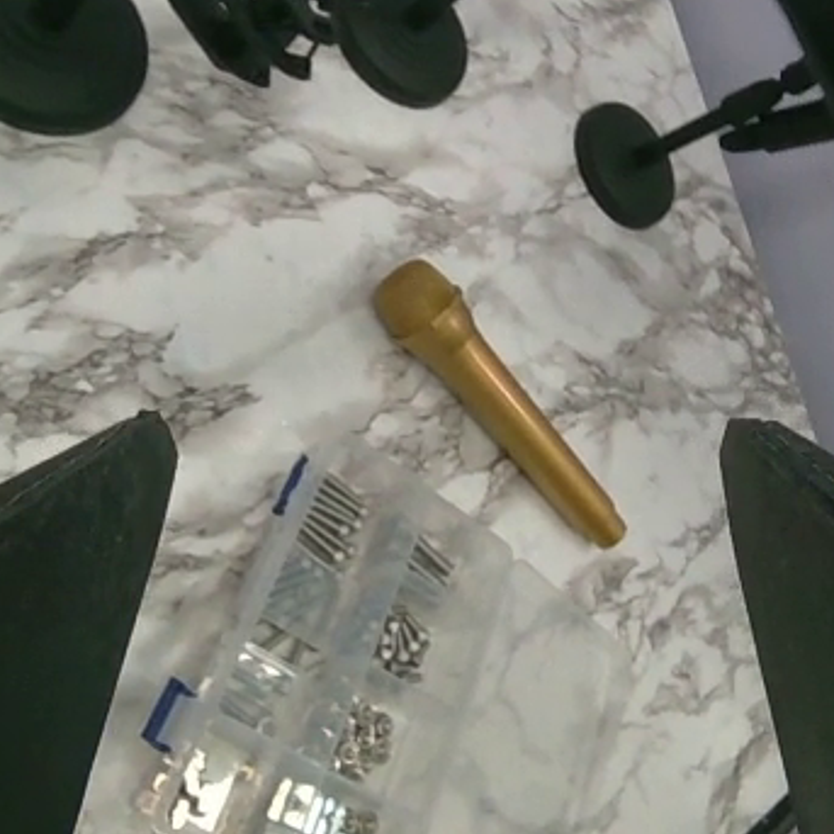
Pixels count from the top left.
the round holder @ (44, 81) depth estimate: 463 mm.
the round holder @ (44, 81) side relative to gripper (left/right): Left.
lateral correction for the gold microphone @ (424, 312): Left by 33 mm.
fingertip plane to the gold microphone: 278 mm.
